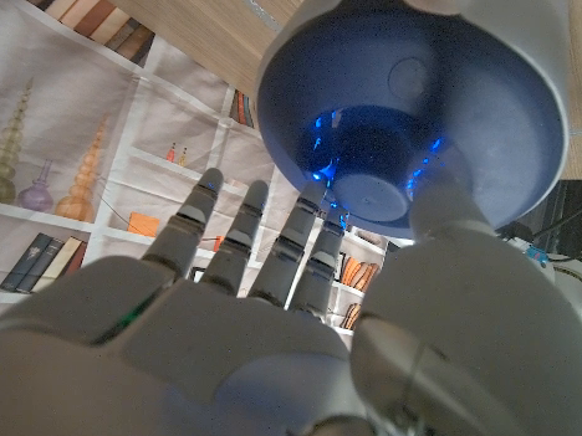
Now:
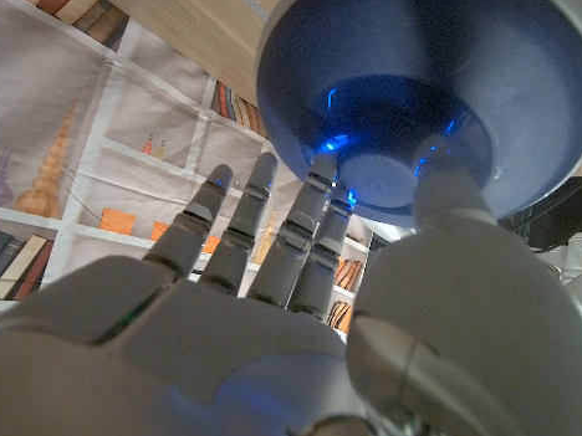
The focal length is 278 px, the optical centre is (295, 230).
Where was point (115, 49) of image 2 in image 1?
[141, 64]
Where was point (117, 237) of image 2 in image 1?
[143, 240]
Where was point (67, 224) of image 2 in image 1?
[99, 227]
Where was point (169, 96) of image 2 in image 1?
[191, 106]
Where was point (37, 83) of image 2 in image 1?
[74, 100]
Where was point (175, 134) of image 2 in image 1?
[196, 142]
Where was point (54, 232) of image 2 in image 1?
[87, 235]
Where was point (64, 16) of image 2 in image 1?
[97, 38]
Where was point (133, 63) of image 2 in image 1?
[158, 77]
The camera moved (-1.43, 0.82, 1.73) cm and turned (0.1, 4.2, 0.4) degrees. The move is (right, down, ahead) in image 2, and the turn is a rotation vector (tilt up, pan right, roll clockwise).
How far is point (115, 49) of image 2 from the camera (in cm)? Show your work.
Same point in image 1: (141, 64)
Lens distortion: small, but non-square pixels can throw off triangulation
Estimated depth ≈ 53.1 cm
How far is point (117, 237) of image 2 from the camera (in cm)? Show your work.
Same point in image 1: (143, 240)
Lens distortion: small
Corrected for the turn = (143, 240) rotated by (-0.1, -4.2, -0.4) degrees = (115, 242)
Shift in y = 242 - 237 = 5 px, too small to triangulate
Estimated depth ≈ 55.8 cm
